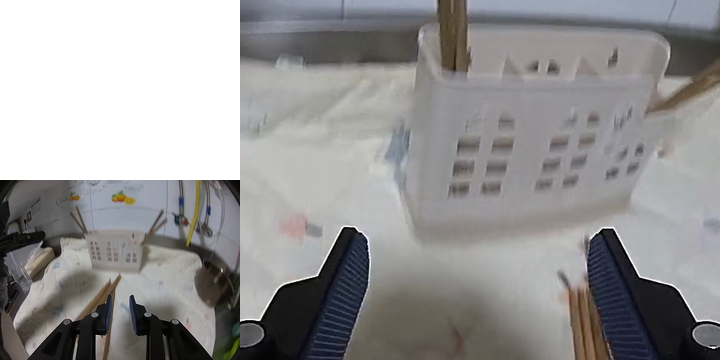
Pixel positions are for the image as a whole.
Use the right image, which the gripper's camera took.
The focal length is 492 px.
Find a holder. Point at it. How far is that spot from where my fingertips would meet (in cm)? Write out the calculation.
Where the fingertips would meet: pixel (476, 242), depth ≈ 13.1 cm
Holder: pixel (538, 143), depth ≈ 31.3 cm
Ahead = object depth - fingertip depth = 31.3 - 13.1 = 18.2 cm
Right of the fingertips ≈ 3.9 cm
Down from the fingertips ≈ -1.7 cm
Straight-line distance = √(ahead² + right² + down²) = √(18.2² + 3.9² + (-1.7)²) = 18.7 cm
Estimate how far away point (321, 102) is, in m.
0.369
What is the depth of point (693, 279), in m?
0.353
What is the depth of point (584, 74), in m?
0.372
